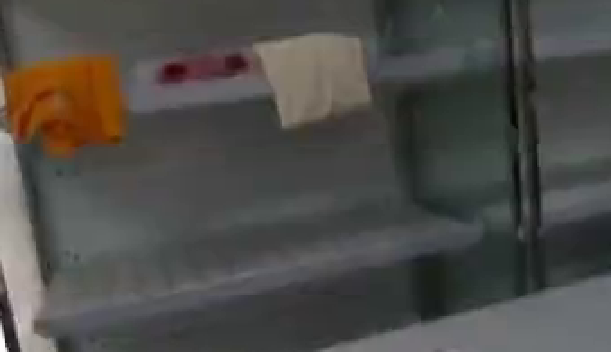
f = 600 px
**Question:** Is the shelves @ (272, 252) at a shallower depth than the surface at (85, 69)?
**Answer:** no

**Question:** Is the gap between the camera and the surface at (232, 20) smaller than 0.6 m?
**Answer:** no

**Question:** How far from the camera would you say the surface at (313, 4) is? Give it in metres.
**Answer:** 1.532 m

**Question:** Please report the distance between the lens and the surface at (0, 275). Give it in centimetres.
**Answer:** 89.7 cm

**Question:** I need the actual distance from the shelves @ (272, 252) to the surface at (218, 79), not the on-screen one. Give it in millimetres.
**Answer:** 367 mm

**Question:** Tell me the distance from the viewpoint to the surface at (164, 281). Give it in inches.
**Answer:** 44.5 in

